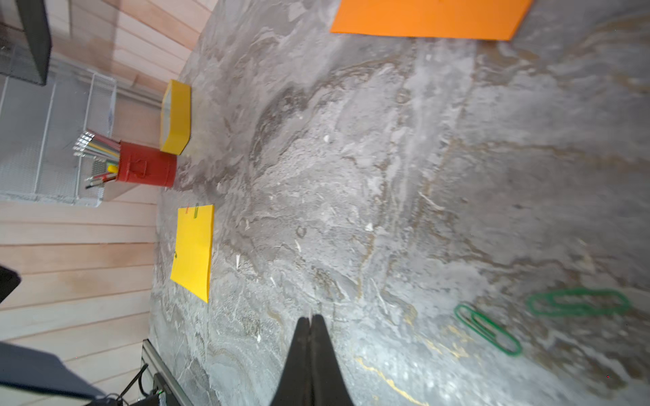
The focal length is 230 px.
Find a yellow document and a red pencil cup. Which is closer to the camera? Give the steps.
Yellow document: at (193, 255), depth ≈ 45.1 cm
Red pencil cup: at (147, 166), depth ≈ 56.5 cm
Comparison: 45.1 < 56.5
Closer to the camera: yellow document
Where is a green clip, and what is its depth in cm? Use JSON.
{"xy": [477, 322], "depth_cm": 11.9}
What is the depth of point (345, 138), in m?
0.196
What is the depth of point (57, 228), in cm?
59.2
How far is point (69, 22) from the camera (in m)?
0.501
